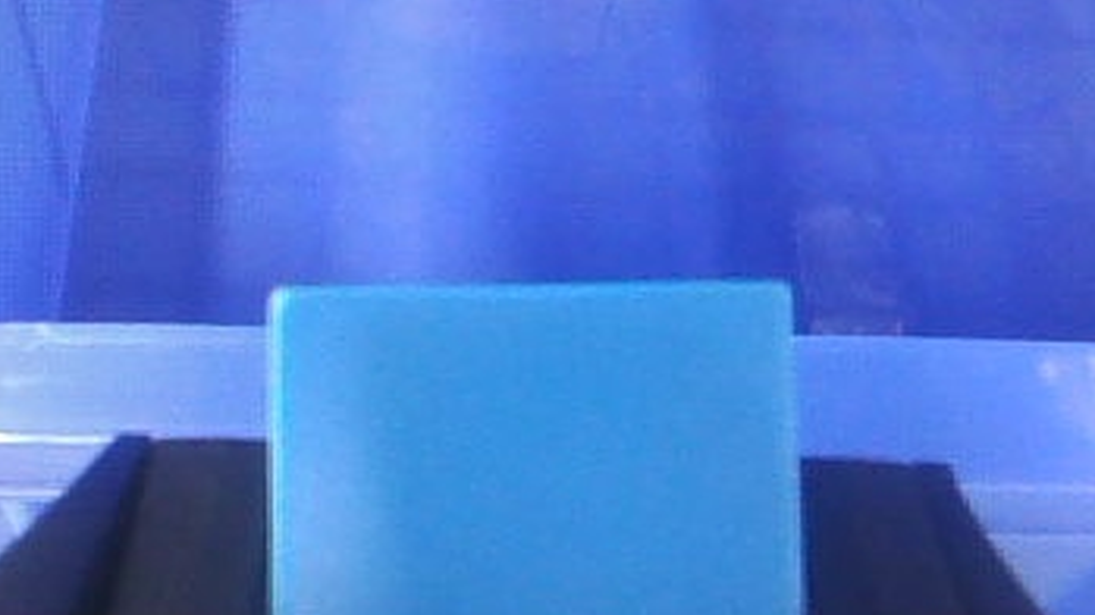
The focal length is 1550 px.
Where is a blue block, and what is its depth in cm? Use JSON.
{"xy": [538, 487], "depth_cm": 9.9}
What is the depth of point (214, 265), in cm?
39.3
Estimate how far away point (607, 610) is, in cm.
9.9
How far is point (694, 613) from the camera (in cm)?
9.9
